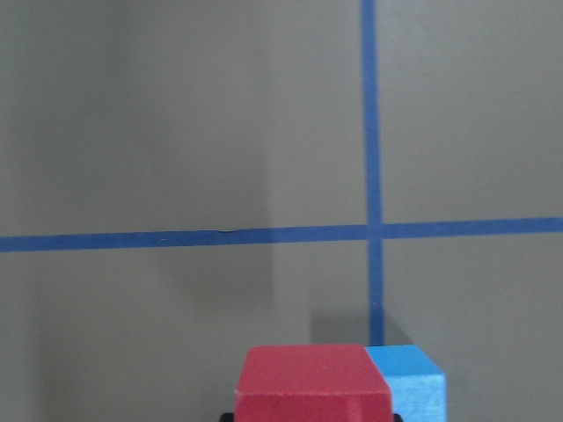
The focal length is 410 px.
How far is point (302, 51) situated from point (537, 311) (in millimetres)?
230

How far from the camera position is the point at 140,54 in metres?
0.27

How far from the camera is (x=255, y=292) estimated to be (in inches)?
10.53

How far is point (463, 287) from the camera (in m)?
0.27

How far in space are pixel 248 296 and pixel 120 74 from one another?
16.8 cm

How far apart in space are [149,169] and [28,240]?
3.63 inches

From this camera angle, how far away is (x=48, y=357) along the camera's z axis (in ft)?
0.88

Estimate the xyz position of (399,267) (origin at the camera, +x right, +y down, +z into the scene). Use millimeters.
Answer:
(77, 36, 267)

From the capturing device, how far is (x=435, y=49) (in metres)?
0.27

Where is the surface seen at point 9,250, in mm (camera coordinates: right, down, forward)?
(-179, 25, 268)

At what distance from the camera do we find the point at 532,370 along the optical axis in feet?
0.88

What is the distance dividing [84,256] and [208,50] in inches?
6.18

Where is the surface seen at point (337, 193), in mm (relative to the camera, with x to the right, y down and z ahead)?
(37, -12, 267)

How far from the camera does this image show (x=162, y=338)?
0.879ft

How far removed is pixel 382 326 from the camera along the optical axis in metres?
0.27

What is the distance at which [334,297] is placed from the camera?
0.27 metres

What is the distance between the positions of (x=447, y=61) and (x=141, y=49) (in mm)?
200

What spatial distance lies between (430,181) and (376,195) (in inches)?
1.42
